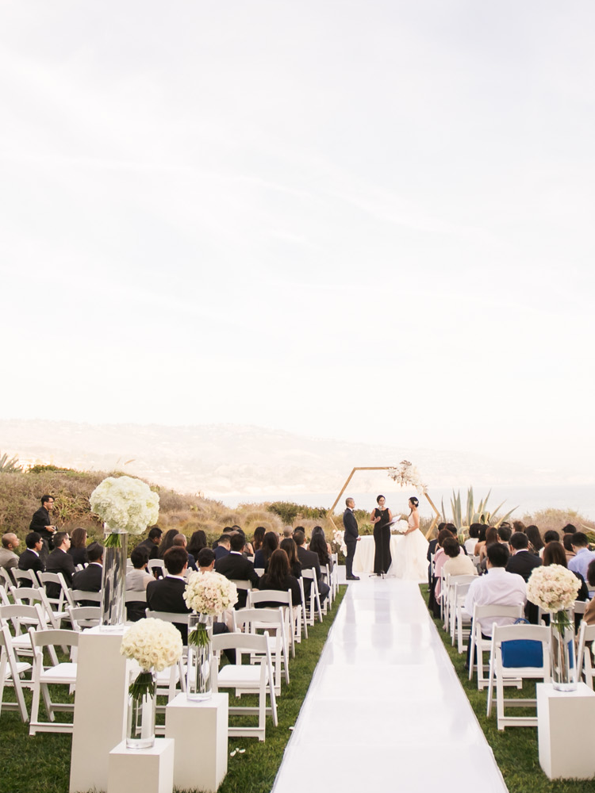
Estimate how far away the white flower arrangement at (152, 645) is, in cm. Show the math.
Opposite edges: (121, 646), (183, 646)
Physical span ≈ 33.6 cm
Span in the image = 183 − 121 = 62 px
Focal length ≈ 730 px
Distance = focal length × physical span / span in the image = 730 × 33.6 / 62 = 395.6 cm
